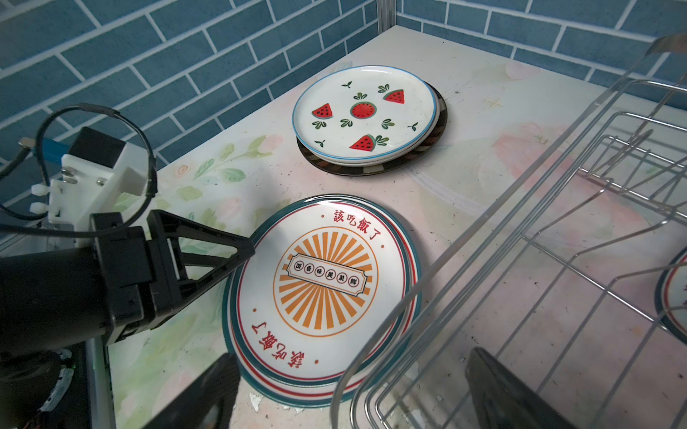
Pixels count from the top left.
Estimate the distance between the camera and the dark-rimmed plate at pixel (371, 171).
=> About 311 mm.
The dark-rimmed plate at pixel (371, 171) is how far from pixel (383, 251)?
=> About 104 mm.
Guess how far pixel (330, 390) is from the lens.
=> About 204 mm.
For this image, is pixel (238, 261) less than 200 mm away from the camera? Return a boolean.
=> False
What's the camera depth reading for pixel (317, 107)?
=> About 387 mm.
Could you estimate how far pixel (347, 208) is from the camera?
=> About 293 mm.
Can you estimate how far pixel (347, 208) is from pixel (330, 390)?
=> About 174 mm.
